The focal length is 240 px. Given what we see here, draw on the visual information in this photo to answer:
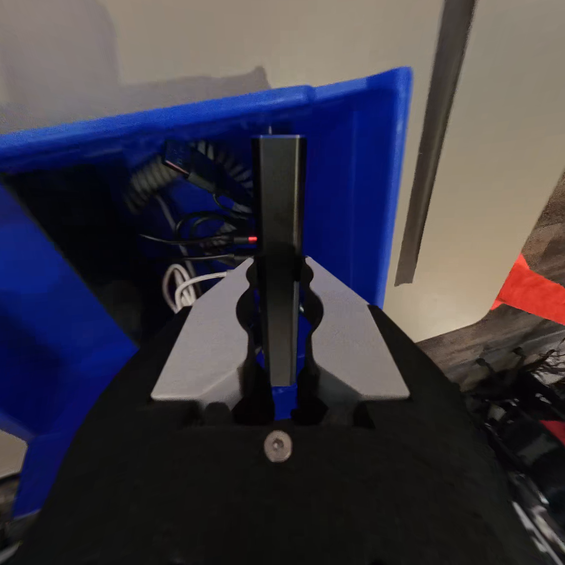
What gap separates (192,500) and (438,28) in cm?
26.2

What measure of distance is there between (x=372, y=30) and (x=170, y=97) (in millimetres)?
131

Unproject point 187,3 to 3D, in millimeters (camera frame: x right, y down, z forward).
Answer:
(-49, -145, 123)

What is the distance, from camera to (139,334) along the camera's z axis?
147 millimetres

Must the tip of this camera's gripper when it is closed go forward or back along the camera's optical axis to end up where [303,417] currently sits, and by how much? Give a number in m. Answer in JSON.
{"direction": "forward", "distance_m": 0.032}

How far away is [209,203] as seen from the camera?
0.582 feet

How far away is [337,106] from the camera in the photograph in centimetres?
9.4

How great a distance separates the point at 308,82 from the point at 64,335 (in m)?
0.283

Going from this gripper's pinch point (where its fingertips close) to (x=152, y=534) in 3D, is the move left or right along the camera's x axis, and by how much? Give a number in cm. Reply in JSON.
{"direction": "left", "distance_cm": 2.0}

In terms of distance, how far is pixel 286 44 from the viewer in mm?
141

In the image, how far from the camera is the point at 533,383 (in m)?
2.271

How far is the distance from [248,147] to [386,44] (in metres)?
0.110

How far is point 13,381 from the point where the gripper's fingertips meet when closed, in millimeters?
239

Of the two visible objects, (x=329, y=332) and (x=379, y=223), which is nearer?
(x=329, y=332)

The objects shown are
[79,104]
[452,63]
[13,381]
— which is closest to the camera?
[79,104]

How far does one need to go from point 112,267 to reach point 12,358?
6.07 inches

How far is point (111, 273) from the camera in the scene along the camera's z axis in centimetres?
13.4

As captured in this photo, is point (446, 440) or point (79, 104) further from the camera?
point (79, 104)

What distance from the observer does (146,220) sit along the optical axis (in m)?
0.172

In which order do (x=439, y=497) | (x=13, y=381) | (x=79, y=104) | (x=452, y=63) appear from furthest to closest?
(x=13, y=381), (x=452, y=63), (x=79, y=104), (x=439, y=497)

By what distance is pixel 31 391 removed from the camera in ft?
0.665

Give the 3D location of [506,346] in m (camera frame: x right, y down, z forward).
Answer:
(1.956, 0.561, 2.070)

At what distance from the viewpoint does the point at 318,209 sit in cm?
15.6

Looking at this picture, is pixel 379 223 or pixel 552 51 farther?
pixel 552 51

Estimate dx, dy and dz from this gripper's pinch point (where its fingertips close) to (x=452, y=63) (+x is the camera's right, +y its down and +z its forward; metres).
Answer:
(0.121, -0.140, 0.016)

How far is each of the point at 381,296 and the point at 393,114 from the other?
88mm

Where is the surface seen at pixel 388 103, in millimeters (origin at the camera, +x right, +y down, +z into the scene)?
(37, -63, 83)
